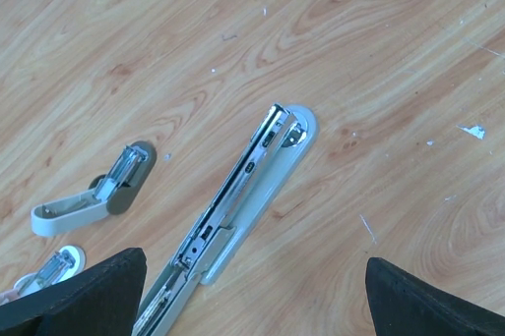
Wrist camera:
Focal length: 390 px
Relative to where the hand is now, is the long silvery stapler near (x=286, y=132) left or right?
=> Right
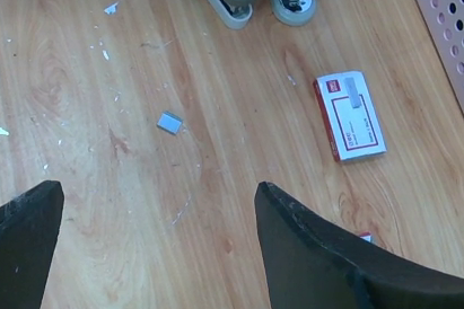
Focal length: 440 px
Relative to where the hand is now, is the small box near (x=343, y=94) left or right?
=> Right
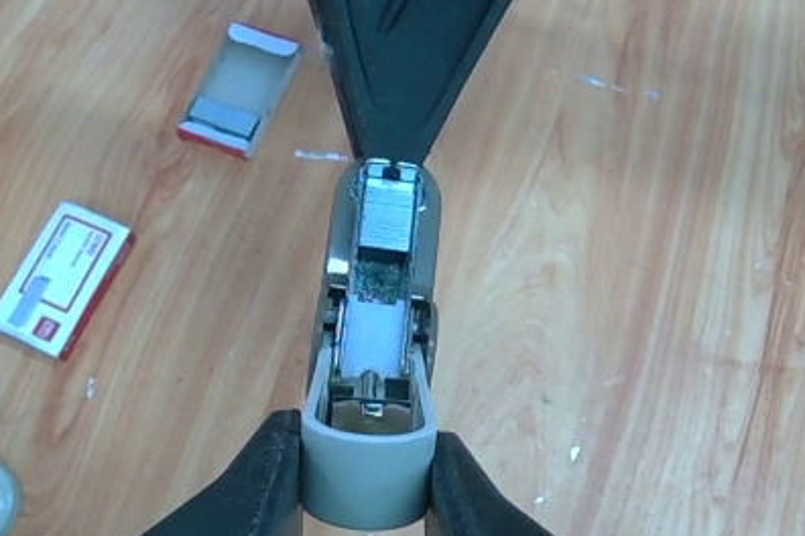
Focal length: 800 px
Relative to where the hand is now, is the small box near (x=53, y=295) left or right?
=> Left
